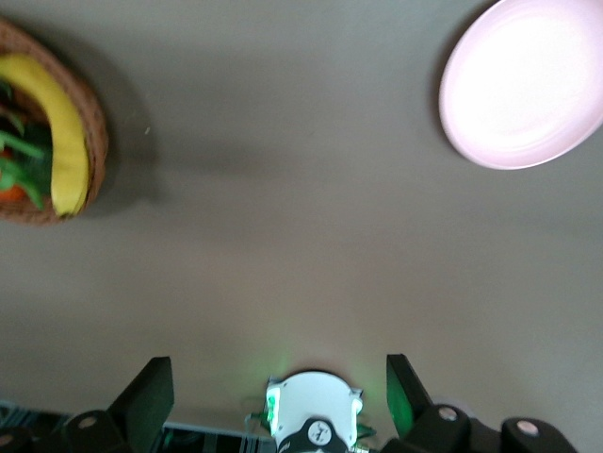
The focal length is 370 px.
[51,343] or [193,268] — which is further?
[51,343]

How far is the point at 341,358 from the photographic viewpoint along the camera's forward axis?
66.9 centimetres

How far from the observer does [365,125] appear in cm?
45.9

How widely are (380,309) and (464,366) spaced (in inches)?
8.35

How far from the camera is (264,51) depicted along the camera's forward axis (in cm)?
42.5

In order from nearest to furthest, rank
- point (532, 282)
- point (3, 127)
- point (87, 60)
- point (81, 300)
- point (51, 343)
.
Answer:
point (3, 127) < point (87, 60) < point (532, 282) < point (81, 300) < point (51, 343)

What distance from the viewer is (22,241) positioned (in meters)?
0.579

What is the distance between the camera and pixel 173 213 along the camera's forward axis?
0.537 m

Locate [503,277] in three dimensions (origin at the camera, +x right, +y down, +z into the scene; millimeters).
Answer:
(310, 77, 562)

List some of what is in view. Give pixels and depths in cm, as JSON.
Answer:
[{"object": "banana", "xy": [67, 132], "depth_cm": 39.7}]

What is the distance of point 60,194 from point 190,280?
0.242 metres

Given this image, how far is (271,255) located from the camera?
0.564m

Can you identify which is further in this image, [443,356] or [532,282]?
[443,356]

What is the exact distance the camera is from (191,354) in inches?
26.98

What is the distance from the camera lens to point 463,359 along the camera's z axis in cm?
65.4

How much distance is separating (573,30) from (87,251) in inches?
28.11

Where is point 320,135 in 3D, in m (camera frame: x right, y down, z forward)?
(0.022, -0.119, 0.469)

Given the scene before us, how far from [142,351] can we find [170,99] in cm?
48.1
